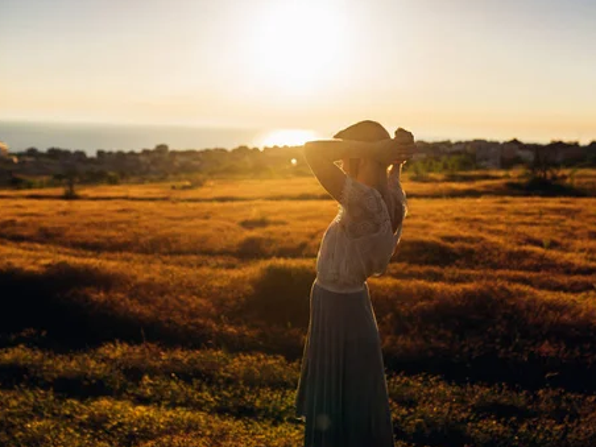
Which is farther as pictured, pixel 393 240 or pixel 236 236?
pixel 236 236

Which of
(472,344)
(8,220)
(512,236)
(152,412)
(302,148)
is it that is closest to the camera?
(302,148)

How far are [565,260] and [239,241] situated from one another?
10.3 metres

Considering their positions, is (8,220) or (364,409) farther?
(8,220)

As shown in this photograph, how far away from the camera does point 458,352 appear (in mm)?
9290

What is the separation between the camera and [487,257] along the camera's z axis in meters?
16.2

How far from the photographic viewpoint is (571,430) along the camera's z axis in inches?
268

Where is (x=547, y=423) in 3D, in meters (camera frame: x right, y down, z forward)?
(3.16, 2.53, 6.92)

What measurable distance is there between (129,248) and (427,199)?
19.5 metres

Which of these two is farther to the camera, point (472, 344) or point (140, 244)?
point (140, 244)

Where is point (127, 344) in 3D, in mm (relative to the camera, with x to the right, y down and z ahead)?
(-3065, 2182, 10059)

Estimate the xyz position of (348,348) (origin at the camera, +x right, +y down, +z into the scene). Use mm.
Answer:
(406, 999, 4417)

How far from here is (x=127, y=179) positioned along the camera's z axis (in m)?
70.6

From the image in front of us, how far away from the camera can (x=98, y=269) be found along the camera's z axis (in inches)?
539

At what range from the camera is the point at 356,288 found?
4.46m

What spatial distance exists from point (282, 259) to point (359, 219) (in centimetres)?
1146

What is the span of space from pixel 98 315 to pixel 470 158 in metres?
64.0

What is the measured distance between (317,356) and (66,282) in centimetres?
1016

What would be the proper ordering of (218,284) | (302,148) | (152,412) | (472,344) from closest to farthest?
(302,148) → (152,412) → (472,344) → (218,284)

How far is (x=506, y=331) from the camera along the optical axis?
9.87m

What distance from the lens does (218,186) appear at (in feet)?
162

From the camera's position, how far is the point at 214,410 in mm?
7541

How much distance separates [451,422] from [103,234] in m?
17.7
